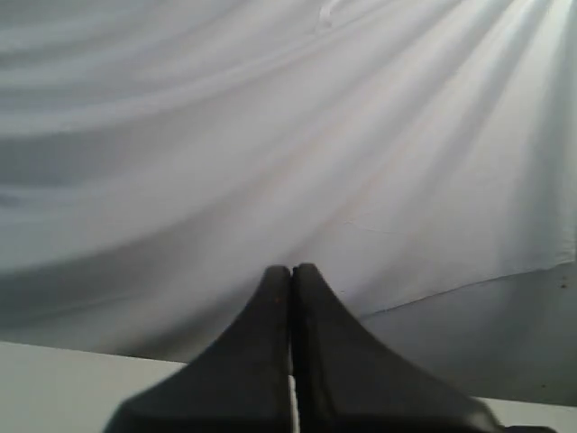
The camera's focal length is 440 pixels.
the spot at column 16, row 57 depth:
0.932 metres
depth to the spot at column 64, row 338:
1.001 metres
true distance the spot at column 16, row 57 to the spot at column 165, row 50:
0.304 metres
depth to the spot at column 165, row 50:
0.953 metres
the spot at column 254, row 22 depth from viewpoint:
0.958 metres
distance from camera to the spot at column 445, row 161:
0.995 metres
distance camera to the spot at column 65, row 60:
0.944 metres
